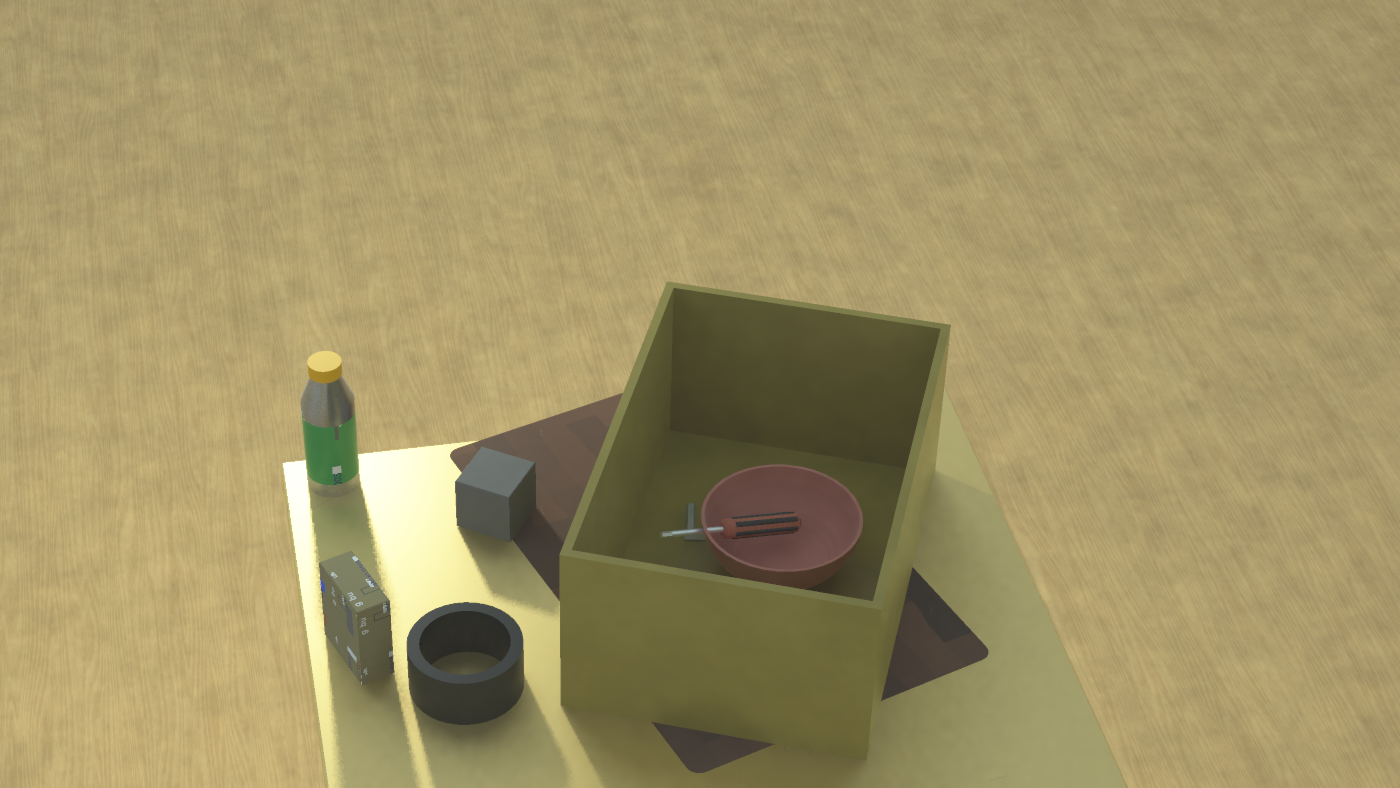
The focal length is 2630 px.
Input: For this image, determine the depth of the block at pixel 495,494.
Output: 2.33 m from the camera.
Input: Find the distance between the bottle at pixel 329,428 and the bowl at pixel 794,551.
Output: That's roughly 0.43 m.
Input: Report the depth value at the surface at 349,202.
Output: It's 4.23 m away.
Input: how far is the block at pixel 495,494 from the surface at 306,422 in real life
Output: Looks like 0.18 m.
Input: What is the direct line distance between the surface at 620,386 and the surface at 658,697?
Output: approx 1.73 m
